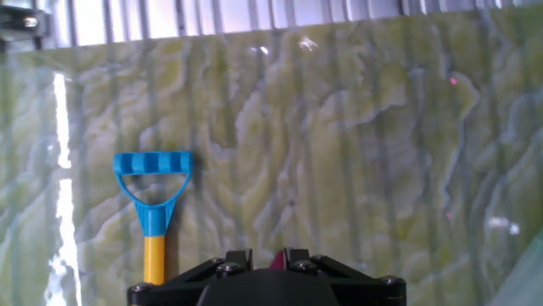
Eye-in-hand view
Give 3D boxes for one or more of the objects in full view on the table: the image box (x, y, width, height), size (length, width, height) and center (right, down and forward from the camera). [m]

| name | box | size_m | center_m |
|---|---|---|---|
| blue and yellow toy shovel | [113, 151, 80, 134] | [0.132, 0.075, 0.025] | [-0.129, 0.059, 0.394] |

